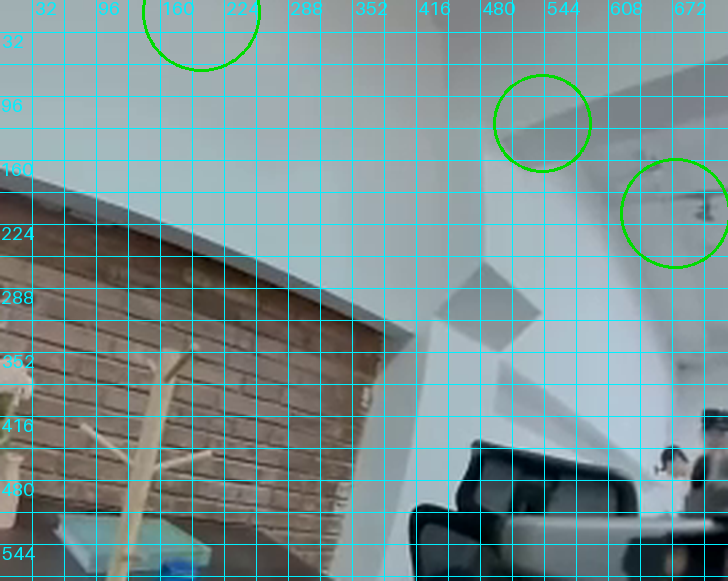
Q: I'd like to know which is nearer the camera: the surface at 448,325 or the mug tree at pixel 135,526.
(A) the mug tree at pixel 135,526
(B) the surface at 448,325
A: (A)
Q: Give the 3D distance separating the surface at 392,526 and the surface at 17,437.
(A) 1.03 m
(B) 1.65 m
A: (A)
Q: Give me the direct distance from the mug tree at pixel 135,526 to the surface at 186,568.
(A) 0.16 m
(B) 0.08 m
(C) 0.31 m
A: (A)
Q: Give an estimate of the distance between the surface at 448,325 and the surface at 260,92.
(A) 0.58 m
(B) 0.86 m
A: (B)
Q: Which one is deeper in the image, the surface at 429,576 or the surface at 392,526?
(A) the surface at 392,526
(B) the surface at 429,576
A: (A)
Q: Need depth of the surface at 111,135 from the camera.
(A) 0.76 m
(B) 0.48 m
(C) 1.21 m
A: (A)
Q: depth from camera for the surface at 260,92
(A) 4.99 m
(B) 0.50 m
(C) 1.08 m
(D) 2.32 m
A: (C)
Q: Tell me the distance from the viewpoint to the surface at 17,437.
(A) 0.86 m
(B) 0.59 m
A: (B)
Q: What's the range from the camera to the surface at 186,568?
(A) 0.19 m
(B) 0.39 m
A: (B)
